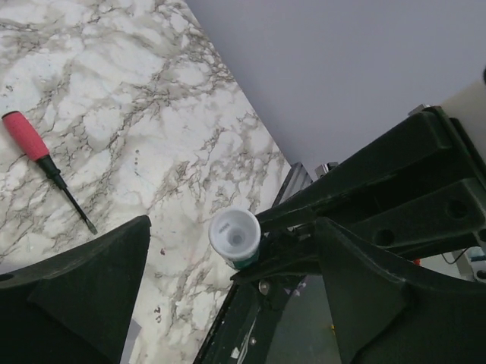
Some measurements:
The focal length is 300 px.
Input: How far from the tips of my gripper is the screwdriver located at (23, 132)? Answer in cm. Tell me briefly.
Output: The gap from the gripper tips to the screwdriver located at (23, 132) is around 30.5 centimetres.
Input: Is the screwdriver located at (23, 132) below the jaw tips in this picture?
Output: No.
